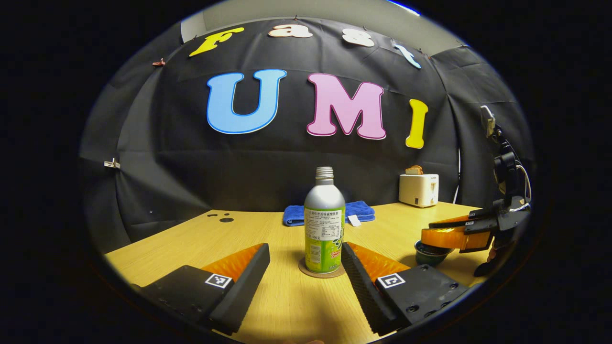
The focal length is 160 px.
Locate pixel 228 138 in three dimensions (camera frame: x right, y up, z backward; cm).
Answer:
(-25.8, 13.9, -45.6)

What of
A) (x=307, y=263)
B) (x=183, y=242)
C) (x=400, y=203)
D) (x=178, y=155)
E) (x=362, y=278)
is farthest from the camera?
(x=400, y=203)

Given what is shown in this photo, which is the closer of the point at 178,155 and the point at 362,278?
the point at 362,278

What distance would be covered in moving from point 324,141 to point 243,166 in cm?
29.7

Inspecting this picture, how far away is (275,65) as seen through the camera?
0.423 metres

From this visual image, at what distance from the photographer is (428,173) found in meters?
0.617

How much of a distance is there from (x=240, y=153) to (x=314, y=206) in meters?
0.396

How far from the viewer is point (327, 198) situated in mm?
179

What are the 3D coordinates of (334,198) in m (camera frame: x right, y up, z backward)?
(0.036, -0.033, -0.180)

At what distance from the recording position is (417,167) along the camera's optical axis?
1.807 feet

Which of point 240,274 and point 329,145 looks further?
point 329,145

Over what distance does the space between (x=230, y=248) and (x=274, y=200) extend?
0.979 feet

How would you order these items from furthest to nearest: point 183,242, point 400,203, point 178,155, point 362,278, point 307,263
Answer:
point 400,203
point 178,155
point 183,242
point 307,263
point 362,278

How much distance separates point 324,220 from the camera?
0.176 metres

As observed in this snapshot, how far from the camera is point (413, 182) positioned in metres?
0.544

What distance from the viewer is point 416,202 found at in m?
0.526

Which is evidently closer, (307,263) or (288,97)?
(307,263)

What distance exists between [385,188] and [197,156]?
0.778 m

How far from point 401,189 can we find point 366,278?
27.50 inches

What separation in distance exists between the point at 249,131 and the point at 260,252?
43.6cm

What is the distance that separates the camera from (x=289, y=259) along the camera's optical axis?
23.6 cm

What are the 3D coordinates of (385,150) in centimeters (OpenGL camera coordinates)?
(33.1, 11.1, -55.7)

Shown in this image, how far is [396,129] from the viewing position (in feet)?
1.762
